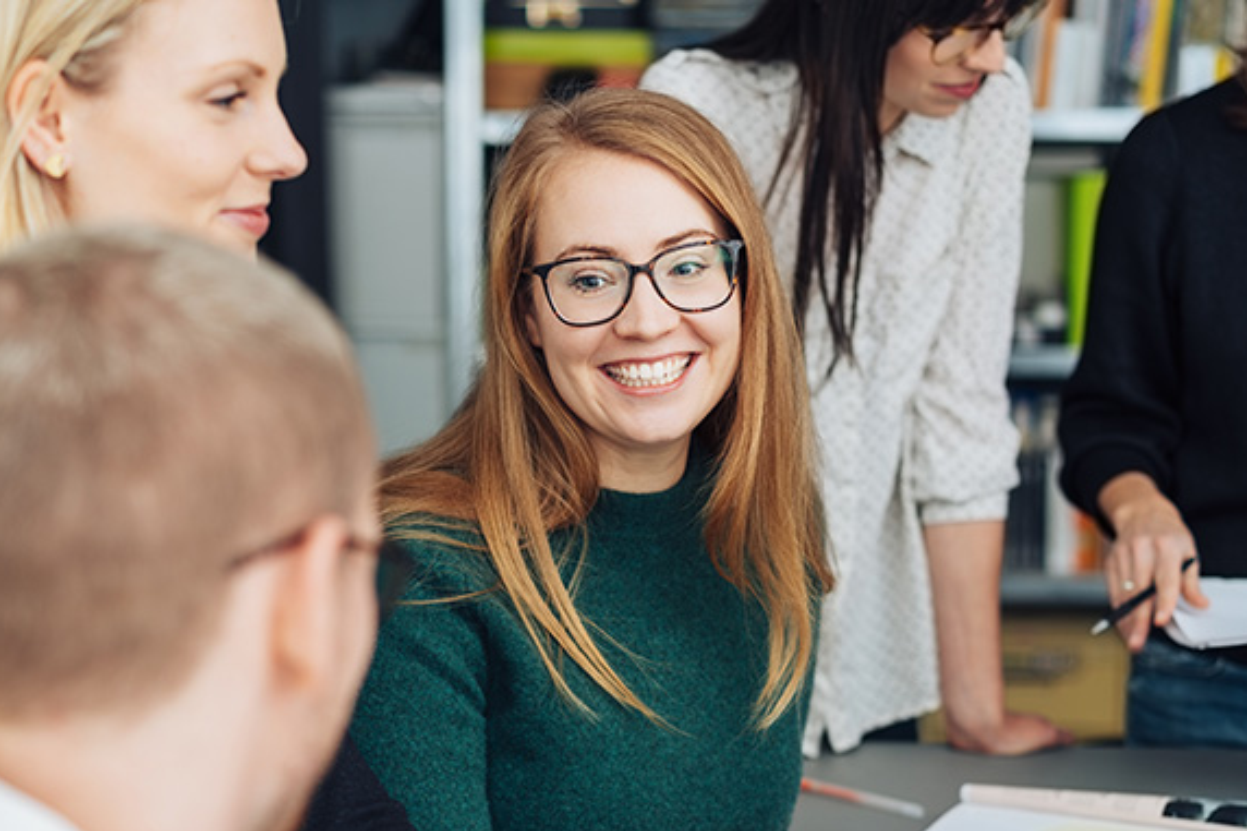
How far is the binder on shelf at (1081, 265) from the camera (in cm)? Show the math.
Edges: (1092, 168), (1068, 345)
True size ≈ 32.0 cm
Apparent size = √((1092 − 1068)² + (345 − 168)²) = 179 px
Focal length ≈ 1660 px
Depth = focal length × true size ÷ apparent size = 1660 × 32.0 ÷ 179 = 296.8 cm
